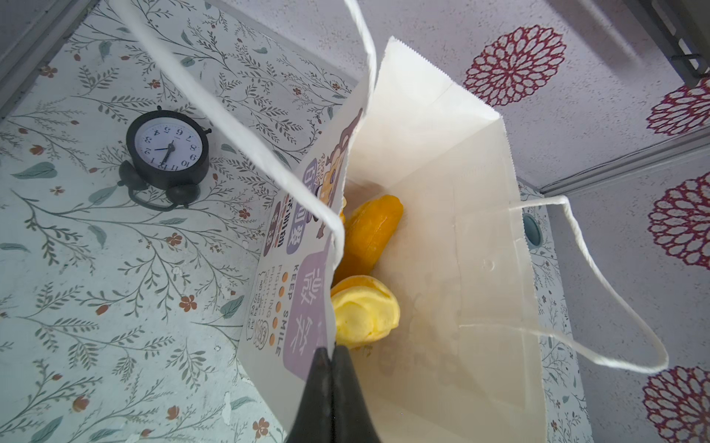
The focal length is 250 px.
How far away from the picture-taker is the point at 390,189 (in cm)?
27.8

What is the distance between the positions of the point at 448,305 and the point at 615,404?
769 millimetres

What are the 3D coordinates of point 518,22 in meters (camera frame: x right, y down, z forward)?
(0.327, -0.327, 0.438)

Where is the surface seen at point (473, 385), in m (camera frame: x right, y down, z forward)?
(0.087, 0.097, 0.155)

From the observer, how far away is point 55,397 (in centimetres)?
23.3

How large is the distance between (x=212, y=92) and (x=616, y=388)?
103.8cm

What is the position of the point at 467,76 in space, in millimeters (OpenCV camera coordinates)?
(289, -292, 538)

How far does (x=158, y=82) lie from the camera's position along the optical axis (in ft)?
1.17

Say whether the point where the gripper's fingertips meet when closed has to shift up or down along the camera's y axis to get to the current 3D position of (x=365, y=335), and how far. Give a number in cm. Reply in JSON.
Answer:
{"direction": "down", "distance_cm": 2.0}

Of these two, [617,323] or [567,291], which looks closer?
[617,323]

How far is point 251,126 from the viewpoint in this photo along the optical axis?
402mm

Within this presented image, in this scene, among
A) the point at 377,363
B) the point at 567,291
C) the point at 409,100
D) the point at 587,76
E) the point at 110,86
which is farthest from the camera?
the point at 567,291

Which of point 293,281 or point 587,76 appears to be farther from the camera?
point 587,76

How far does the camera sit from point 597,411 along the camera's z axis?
59.5 cm

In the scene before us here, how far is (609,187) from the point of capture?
27.12 inches

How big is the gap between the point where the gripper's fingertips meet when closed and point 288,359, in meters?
0.07

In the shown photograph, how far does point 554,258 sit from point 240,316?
0.83 m

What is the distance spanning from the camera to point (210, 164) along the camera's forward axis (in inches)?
14.07

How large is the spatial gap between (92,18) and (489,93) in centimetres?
72.5

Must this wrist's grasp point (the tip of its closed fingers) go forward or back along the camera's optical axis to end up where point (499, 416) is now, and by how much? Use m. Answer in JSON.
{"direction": "forward", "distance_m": 0.044}

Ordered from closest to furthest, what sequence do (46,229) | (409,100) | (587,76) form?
1. (409,100)
2. (46,229)
3. (587,76)

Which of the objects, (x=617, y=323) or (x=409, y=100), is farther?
(x=617, y=323)

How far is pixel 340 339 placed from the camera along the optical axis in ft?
0.52

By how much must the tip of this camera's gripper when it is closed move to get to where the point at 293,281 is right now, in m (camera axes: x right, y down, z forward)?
(-0.033, -0.005, 0.105)

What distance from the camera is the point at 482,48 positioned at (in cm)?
48.4

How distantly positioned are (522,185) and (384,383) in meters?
0.77

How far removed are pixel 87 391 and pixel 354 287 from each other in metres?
0.29
